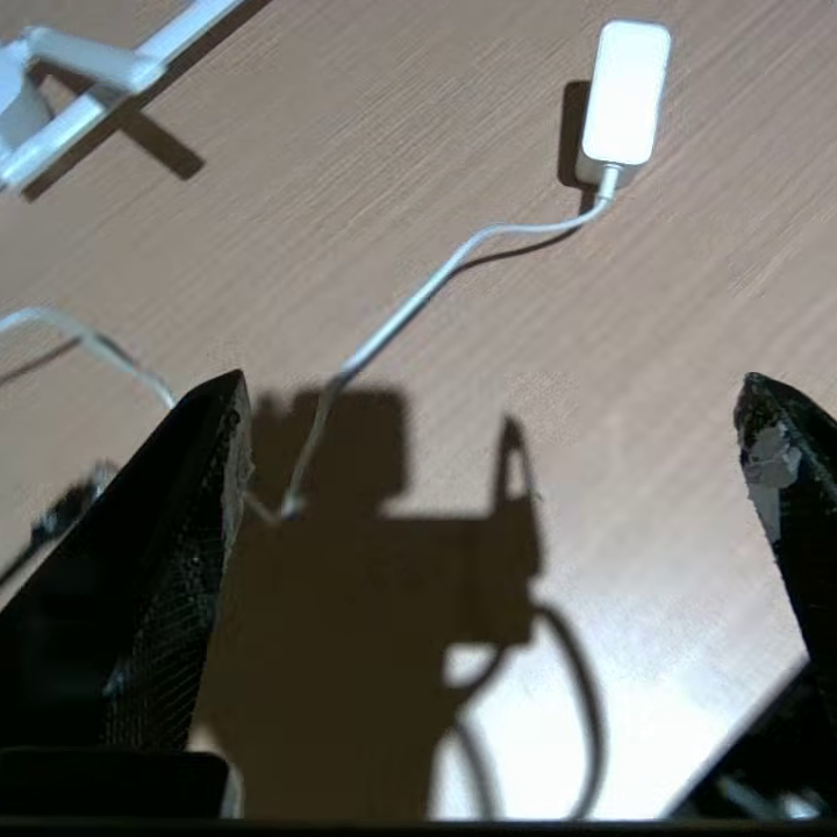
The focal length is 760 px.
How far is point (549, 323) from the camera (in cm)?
32.0
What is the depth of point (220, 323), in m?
0.329
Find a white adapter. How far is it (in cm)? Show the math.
Location: (619, 137)
Opposite edges: (588, 97), (659, 110)
Size in the image = √((659 − 588)² + (110 − 97)²) = 72 px
Physical size ≈ 2.9 cm
Depth = focal length × physical size ÷ size in the image = 760 × 2.9 ÷ 72 = 30.6 cm
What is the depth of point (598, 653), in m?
0.285
